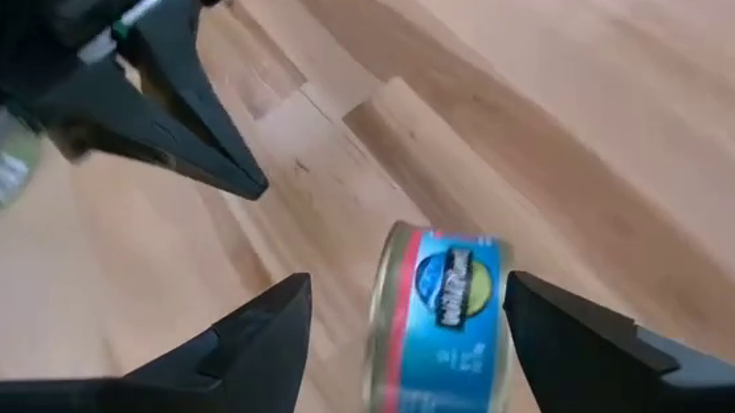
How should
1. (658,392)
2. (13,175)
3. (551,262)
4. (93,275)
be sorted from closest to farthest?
(658,392) → (551,262) → (93,275) → (13,175)

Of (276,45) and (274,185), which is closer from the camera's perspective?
(274,185)

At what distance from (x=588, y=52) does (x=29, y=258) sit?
0.382 meters

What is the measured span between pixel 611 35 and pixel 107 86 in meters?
0.253

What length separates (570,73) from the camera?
9.44 inches

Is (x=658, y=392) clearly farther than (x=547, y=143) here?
No

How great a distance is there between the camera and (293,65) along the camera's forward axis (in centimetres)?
29.5

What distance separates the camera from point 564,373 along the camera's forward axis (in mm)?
78

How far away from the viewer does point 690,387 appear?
0.053 m

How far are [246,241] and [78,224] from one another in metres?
0.133

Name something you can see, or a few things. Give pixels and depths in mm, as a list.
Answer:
- tin [440, 327]: 129 mm

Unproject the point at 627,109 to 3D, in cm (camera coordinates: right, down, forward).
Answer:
(13.8, -5.2, 22.4)

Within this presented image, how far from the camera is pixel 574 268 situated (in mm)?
203

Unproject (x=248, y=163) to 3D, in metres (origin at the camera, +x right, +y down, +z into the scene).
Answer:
(-0.049, -0.018, 0.179)

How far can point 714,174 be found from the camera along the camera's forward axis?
20.2 cm

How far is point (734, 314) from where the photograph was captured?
180mm

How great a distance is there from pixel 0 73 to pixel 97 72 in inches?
1.05

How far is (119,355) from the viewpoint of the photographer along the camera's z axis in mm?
249
